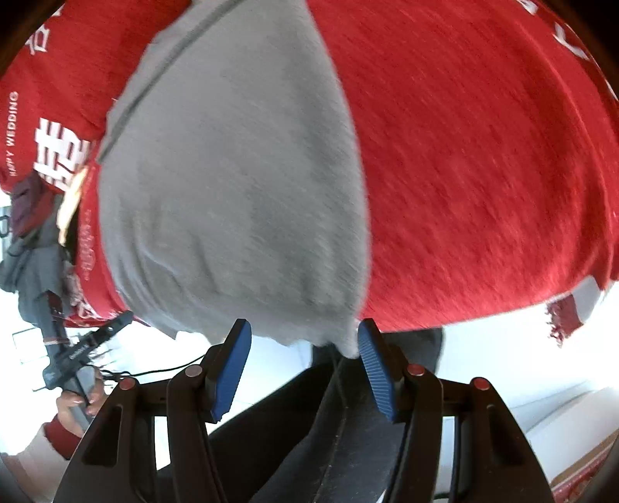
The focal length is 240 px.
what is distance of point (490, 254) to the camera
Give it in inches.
About 4.0 in.

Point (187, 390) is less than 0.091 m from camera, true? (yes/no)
Yes.

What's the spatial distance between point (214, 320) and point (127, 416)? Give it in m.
About 0.149 m apart.

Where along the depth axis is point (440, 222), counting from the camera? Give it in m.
It's about 0.109 m away.

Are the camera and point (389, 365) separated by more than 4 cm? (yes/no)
Yes.

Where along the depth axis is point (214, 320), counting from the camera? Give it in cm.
Close to 19.5 cm.

